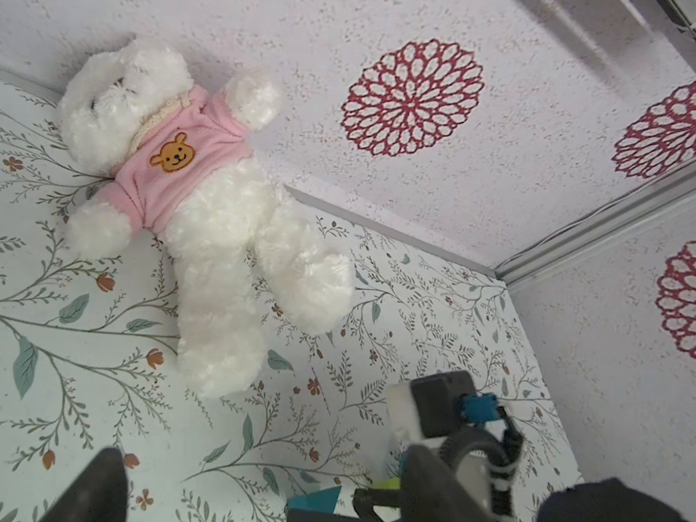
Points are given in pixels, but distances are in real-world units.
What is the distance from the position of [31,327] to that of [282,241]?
0.202m

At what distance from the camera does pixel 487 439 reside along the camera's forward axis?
263mm

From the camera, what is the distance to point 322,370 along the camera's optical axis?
0.477 m

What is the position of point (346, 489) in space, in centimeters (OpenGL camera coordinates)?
(-0.7, -19.4, -43.6)

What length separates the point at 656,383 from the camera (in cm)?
75.1

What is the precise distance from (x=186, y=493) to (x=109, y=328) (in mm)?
131

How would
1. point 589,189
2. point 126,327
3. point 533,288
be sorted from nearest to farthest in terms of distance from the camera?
1. point 126,327
2. point 589,189
3. point 533,288

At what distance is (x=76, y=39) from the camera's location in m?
0.380

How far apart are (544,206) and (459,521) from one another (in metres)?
0.754

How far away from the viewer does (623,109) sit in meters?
0.622

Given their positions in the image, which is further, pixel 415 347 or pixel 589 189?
pixel 589 189

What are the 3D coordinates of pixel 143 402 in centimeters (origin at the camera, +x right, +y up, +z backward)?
(-16.1, -10.3, -33.7)

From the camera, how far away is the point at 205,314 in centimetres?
33.6

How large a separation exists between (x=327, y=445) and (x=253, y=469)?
8.5 cm

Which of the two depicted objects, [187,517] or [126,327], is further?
[126,327]

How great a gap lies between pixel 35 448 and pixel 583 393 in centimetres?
78.5

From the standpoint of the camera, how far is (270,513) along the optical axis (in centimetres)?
37.6

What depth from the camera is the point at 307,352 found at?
47.3 centimetres

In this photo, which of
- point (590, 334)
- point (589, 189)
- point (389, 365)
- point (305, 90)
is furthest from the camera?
point (590, 334)

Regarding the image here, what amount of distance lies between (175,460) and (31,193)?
23.7 cm

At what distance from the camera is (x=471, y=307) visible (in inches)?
29.27

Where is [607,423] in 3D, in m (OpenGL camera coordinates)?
(0.382, -0.225, -0.785)

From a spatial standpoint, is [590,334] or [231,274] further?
[590,334]
